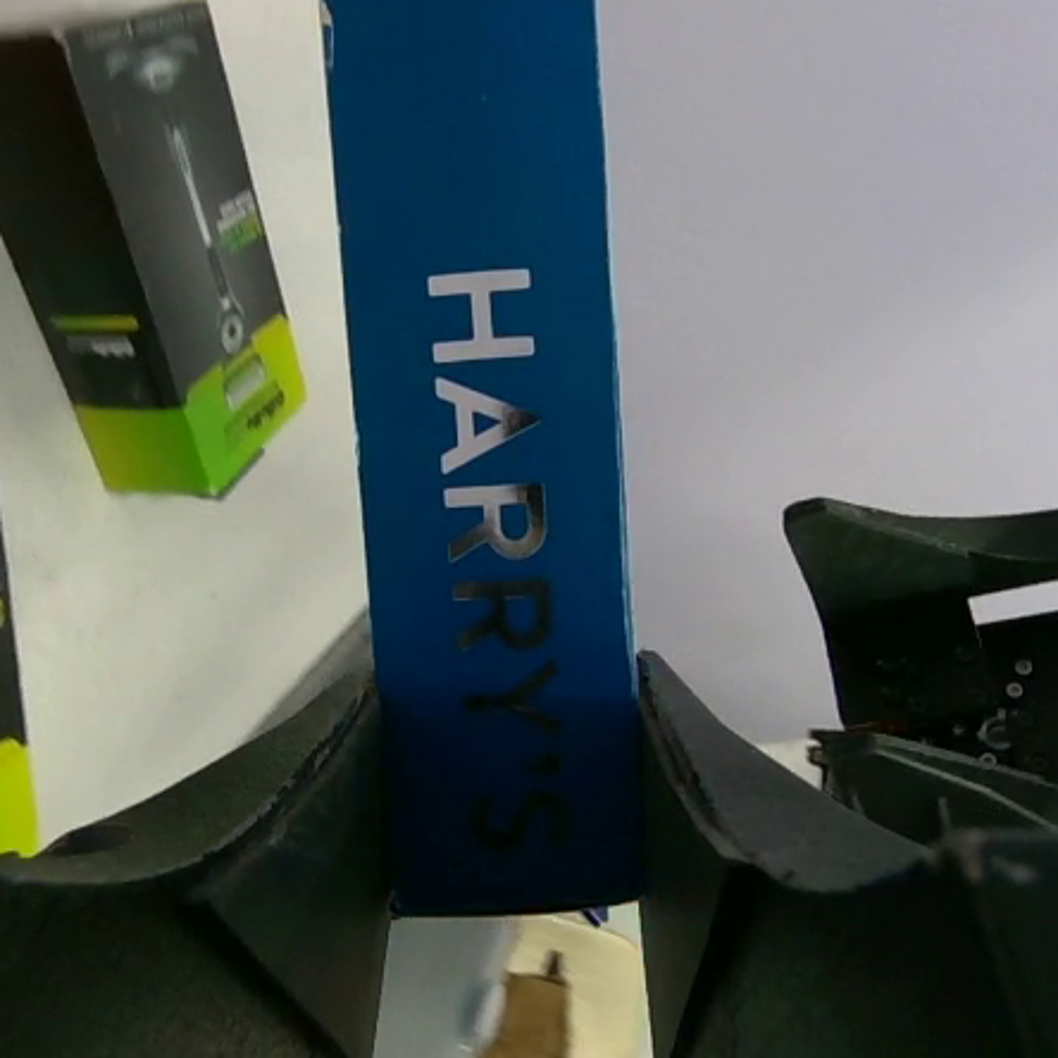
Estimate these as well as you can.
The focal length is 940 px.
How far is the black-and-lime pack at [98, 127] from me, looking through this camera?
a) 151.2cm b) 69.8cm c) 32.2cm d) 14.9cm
c)
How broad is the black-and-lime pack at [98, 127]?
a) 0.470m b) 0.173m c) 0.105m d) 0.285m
c)
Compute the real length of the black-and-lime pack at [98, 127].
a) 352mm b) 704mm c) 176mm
c)
